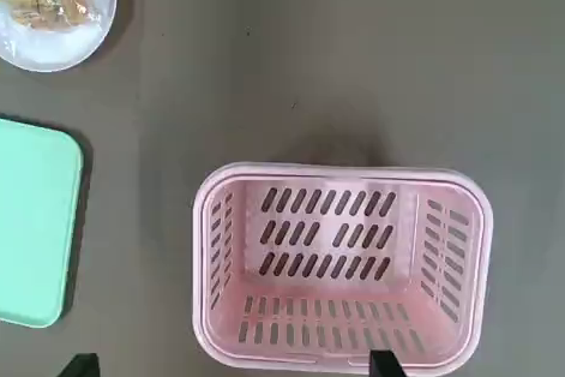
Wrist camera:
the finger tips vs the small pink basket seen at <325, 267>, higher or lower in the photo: lower
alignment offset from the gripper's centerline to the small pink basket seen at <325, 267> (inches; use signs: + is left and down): [-3.3, 3.6]
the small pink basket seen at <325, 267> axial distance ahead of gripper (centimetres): 42.8
